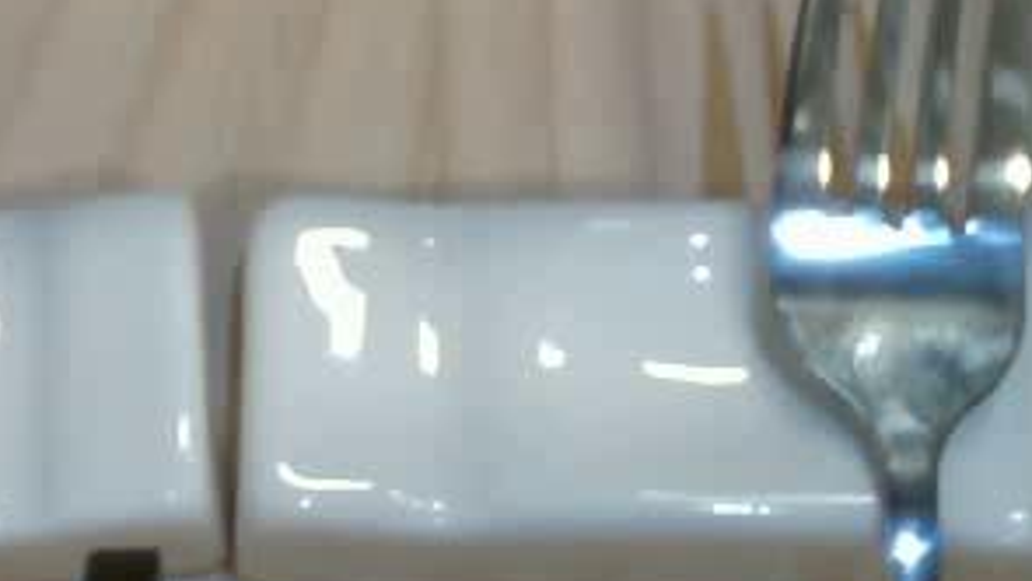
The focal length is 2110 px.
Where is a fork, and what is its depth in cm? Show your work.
Position in the image: (893, 288)
Edge pixels: (789, 351), (1009, 362)
Apparent span = √((1009 − 789)² + (362 − 351)²) = 220 px
Actual span ≈ 2.3 cm
Distance = focal length × actual span ÷ apparent span = 2110 × 2.3 ÷ 220 = 22.1 cm
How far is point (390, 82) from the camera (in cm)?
26.9
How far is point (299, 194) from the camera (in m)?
0.25
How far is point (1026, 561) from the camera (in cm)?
23.0
